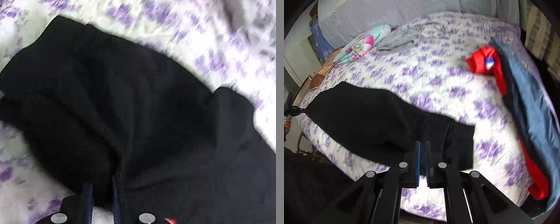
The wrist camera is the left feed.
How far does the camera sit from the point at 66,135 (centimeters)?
14.6 centimeters
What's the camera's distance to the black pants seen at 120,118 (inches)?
6.7 inches
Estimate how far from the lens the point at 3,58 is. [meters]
0.161 meters
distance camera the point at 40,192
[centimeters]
14.6 centimeters
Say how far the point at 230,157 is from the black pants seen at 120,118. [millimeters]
204 millimeters
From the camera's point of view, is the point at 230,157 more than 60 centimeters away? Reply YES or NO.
NO
